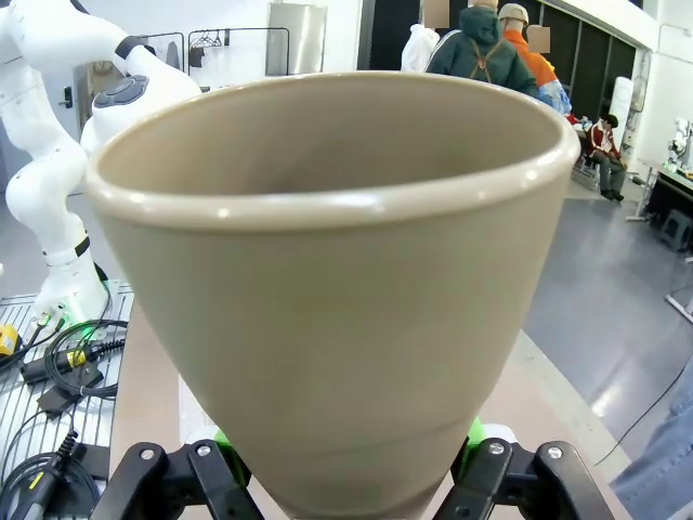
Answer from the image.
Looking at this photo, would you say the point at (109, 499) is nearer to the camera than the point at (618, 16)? Yes
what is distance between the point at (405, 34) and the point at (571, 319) 3.27 m
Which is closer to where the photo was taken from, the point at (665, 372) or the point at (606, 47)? The point at (665, 372)
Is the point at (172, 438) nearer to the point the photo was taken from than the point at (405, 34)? Yes
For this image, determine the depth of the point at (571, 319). 2.07 m
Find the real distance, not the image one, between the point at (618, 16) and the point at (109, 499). 6.33 m
